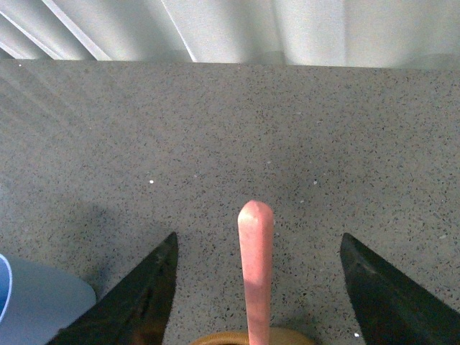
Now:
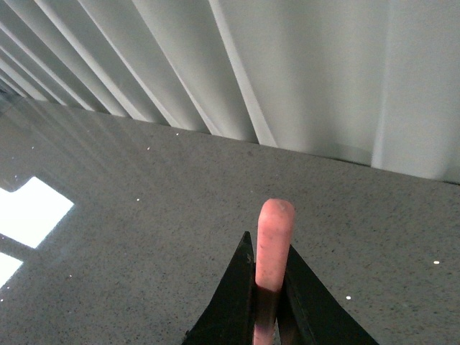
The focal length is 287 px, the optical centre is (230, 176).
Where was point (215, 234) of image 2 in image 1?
[44, 154]
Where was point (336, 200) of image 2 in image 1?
[153, 100]
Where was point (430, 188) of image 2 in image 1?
[230, 74]
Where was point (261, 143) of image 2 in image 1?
[96, 59]
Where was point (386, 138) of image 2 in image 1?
[179, 24]
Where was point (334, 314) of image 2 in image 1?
on the gripper
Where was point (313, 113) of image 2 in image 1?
[121, 11]
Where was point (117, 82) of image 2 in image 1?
out of view
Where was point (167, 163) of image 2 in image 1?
[7, 96]
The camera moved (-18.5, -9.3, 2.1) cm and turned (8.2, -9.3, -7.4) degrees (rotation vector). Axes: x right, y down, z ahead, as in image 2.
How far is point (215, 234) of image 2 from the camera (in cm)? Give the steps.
Same point in image 1: (44, 154)
Lens distortion: small
Corrected for the turn = (44, 154) rotated by (-8.2, 9.3, 7.4) degrees = (106, 176)
Shift in x = 106 - 215 = -109 px
Pixels from centre = 106 - 230 = -124 px
Depth = (focal length * move right - pixels from centre * move ahead) / shift = (287 * (-18.5) - (-124) * 2.1) / (-109) = (-5309.5 - (-260.4)) / (-109) = -5049.1 / (-109) = 46.3 cm
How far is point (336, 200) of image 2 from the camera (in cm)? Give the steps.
Same point in image 1: (153, 100)
Lens distortion: small
Corrected for the turn = (153, 100) rotated by (-8.2, 9.3, 7.4) degrees = (210, 138)
Shift in x = 210 - 336 = -126 px
Pixels from centre = 210 - 230 = -20 px
Depth = (focal length * move right - pixels from centre * move ahead) / shift = (287 * (-18.5) - (-20) * 2.1) / (-126) = (-5309.5 - (-42)) / (-126) = -5267.5 / (-126) = 41.8 cm
